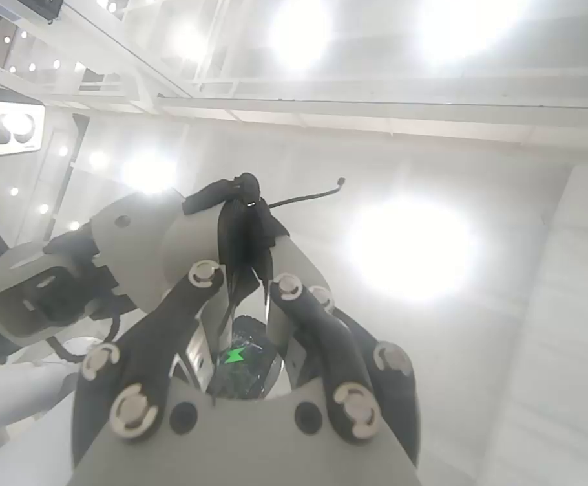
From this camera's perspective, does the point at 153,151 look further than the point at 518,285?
Yes

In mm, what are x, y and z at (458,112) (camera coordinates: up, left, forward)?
(773, -931, 1761)

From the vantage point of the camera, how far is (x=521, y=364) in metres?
1.840

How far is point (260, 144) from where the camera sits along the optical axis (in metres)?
2.922

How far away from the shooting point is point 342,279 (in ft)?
8.189

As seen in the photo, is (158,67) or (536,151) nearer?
(536,151)

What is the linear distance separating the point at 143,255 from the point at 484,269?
7.680ft

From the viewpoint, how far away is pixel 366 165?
8.279 feet

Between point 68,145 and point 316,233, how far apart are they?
5084 mm

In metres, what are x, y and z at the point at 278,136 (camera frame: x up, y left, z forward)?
(1.087, 0.174, 2.802)

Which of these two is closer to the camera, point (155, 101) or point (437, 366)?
point (437, 366)

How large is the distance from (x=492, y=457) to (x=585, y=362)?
67.4cm

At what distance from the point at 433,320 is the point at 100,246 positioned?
2.388 meters

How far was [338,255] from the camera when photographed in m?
2.554

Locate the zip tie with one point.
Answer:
(305, 198)

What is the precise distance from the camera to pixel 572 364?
1717 mm

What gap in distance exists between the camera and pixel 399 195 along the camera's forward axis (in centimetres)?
237.0

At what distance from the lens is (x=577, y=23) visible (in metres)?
1.981
